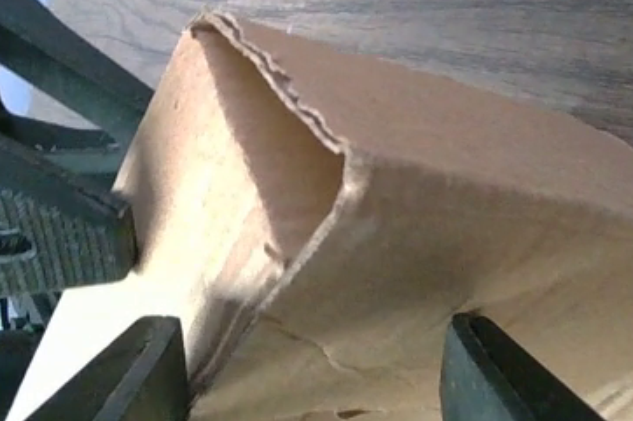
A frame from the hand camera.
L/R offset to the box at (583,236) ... right by 3.4 centimetres
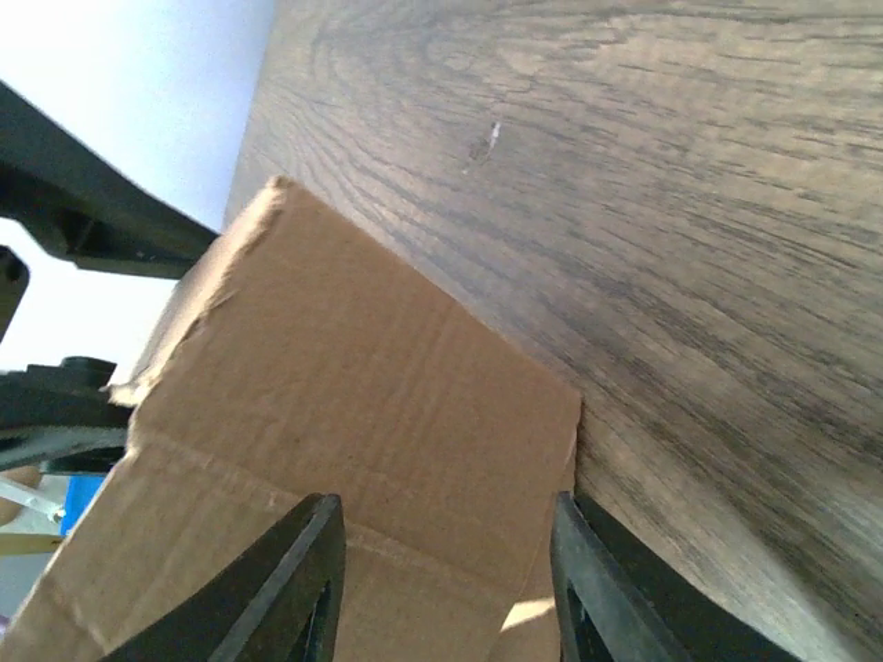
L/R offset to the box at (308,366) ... left by 2.6 centimetres
